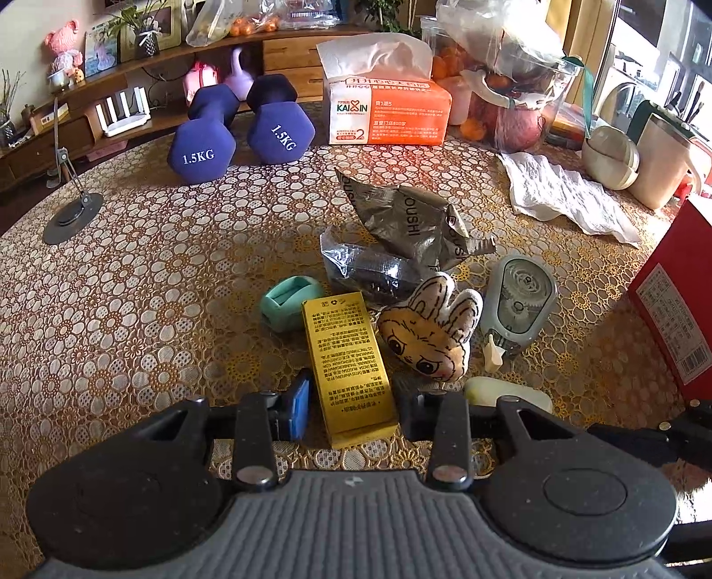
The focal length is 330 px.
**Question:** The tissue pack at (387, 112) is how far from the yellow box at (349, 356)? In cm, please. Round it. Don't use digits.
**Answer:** Twenty-seven centimetres.

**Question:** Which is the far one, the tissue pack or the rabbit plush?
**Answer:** The tissue pack.

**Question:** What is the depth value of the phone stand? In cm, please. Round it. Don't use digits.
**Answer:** Twenty-six centimetres.

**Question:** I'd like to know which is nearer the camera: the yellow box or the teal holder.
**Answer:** The yellow box.

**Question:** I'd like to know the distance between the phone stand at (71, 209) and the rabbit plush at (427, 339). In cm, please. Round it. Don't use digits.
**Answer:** Thirty-seven centimetres.

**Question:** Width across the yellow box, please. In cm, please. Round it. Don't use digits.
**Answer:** Three centimetres.

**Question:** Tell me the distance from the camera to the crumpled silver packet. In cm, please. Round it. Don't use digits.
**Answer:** Eighteen centimetres.

